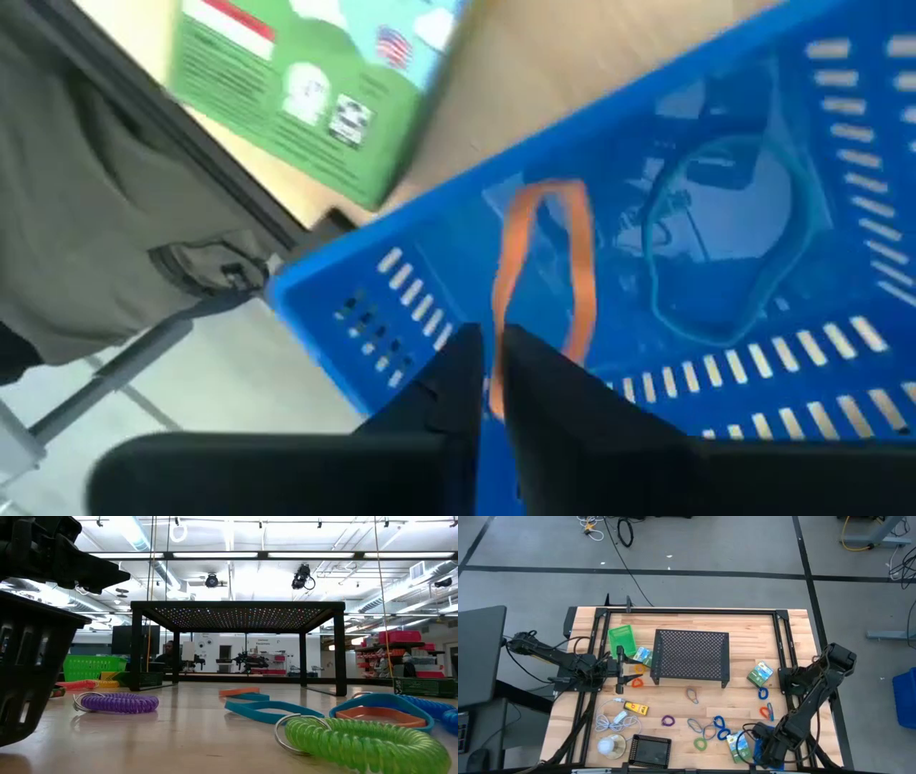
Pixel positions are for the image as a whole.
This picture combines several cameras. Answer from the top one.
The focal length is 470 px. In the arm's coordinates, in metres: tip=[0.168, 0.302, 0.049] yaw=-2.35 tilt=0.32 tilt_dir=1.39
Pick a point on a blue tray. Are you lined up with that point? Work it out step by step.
Blue tray: at (744, 243)
Going straight down, the gripper lands at: (534, 228)
Error right in the image ≈ 0.065 m
Error up in the image ≈ 0.002 m
Image right, in the arm's axes = (cos(yaw), sin(yaw)) = (cos(-2.35), sin(-2.35)) = (-0.703, -0.711)
Image up, in the arm's axes = (-sin(yaw), cos(yaw)) = (0.711, -0.703)
Move = error right × image right + error up × image up = 0.065 × (-0.703, -0.711) + 0.002 × (0.711, -0.703) = (-0.044, -0.048) m
Target = tip + move = (0.168, 0.302) + (-0.044, -0.048) = (0.124, 0.254) m
Distance to move = √((-0.044)² + (-0.048)²) = 0.065 m
Lined up (within 0.02 m)? 0.065 ≥ 0.02, so no
